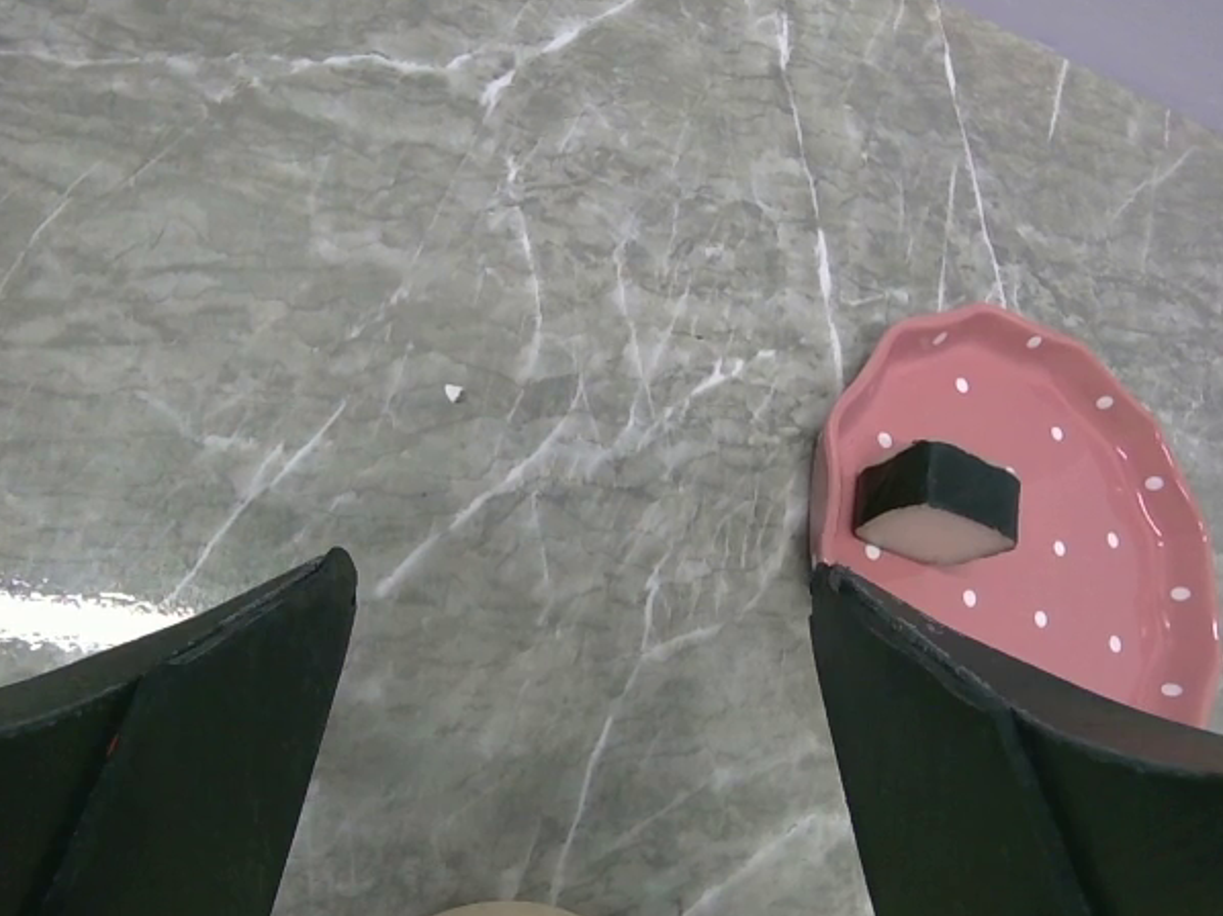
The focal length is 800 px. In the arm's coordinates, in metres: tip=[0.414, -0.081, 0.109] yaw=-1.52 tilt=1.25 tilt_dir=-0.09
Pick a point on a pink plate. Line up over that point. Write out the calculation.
Pink plate: pixel (1101, 598)
Going straight down, the gripper lands at: (464, 642)
Gap right in the image: about 0.254 m
Gap up in the image: about 0.031 m
Image right, in the arm's axes = (cos(yaw), sin(yaw)) = (cos(-1.52), sin(-1.52)) = (0.051, -0.999)
Image up, in the arm's axes = (-sin(yaw), cos(yaw)) = (0.999, 0.051)
Move = gap right * image right + gap up * image up = 0.254 * (0.051, -0.999) + 0.031 * (0.999, 0.051) = (0.044, -0.252) m
Target = tip + move = (0.414, -0.081) + (0.044, -0.252) = (0.458, -0.333) m
Length of the move = sqrt(0.044^2 + (-0.252)^2) = 0.256 m
Lined up to begin with (within 0.02 m)? 0.256 >= 0.02, so no
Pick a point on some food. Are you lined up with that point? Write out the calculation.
Food: pixel (933, 506)
Going straight down, the gripper lands at: (464, 642)
Gap right in the image: about 0.132 m
Gap up in the image: about 0.043 m
Image right, in the arm's axes = (cos(yaw), sin(yaw)) = (cos(-1.52), sin(-1.52)) = (0.051, -0.999)
Image up, in the arm's axes = (-sin(yaw), cos(yaw)) = (0.999, 0.051)
Move = gap right * image right + gap up * image up = 0.132 * (0.051, -0.999) + 0.043 * (0.999, 0.051) = (0.050, -0.130) m
Target = tip + move = (0.414, -0.081) + (0.050, -0.130) = (0.464, -0.211) m
Length of the move = sqrt(0.050^2 + (-0.130)^2) = 0.139 m
Lined up (within 0.02 m)? 0.139 >= 0.02, so no
